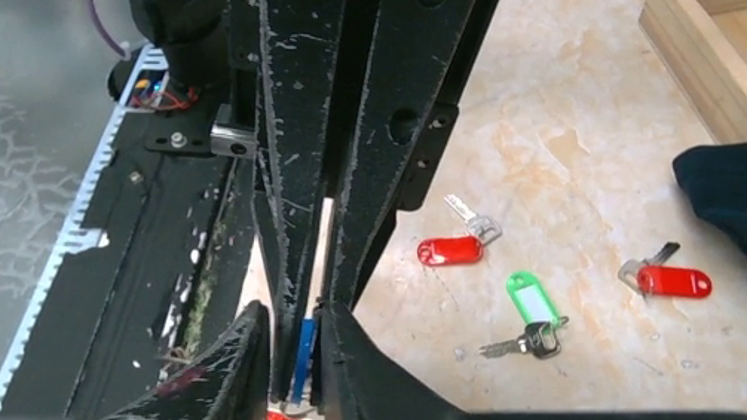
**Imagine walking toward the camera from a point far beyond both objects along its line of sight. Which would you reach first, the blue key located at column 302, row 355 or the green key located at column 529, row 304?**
The green key.

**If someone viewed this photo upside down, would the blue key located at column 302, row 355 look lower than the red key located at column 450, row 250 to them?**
No.

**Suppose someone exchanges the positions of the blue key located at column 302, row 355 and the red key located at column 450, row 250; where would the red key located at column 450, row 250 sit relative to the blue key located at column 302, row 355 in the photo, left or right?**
Left.

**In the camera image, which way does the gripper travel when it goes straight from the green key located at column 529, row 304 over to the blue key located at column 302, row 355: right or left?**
Left.

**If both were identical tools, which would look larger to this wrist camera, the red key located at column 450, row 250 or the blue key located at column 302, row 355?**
The blue key.

